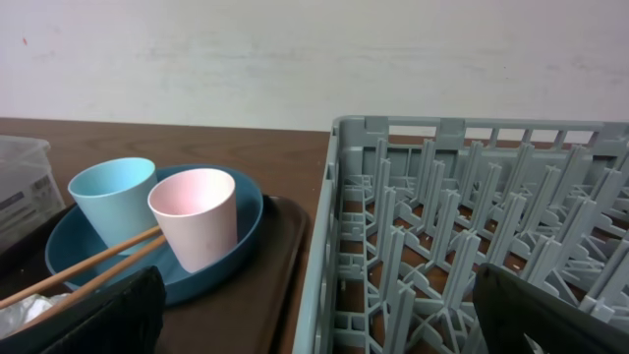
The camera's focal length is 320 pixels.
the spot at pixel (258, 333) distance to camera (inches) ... 10.1
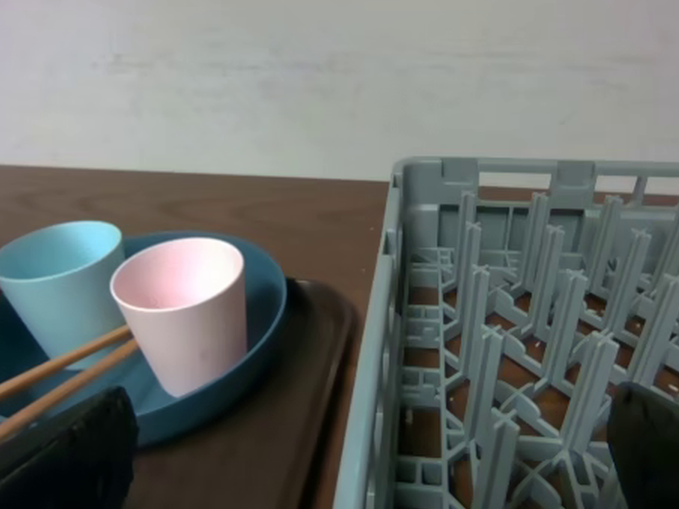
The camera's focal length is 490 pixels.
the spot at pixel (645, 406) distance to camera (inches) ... 3.2
